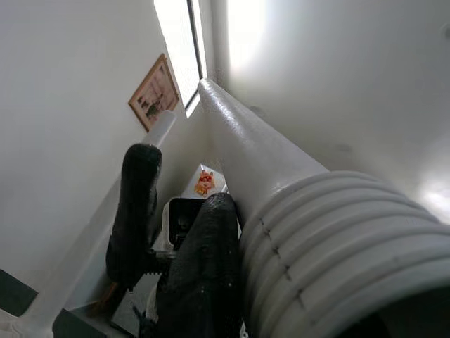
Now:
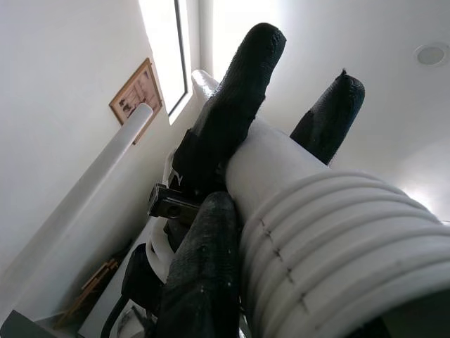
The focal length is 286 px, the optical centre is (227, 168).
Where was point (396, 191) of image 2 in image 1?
on the gripper
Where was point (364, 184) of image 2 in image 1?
on the gripper
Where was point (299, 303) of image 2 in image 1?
on the gripper
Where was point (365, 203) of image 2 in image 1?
on the gripper
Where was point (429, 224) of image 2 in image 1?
on the gripper
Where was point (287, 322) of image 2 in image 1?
on the gripper
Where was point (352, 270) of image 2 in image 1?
on the gripper
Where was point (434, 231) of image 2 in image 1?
on the gripper
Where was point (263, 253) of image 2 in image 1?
moved
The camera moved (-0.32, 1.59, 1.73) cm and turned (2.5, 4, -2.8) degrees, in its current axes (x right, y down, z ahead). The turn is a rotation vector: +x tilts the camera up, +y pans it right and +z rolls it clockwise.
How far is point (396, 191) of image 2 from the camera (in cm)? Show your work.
Same point in image 1: it moves with the camera, so can't triangulate
Depth ≈ 8.0 cm
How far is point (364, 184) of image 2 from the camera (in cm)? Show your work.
Same point in image 1: it moves with the camera, so can't triangulate
Depth ≈ 8.1 cm
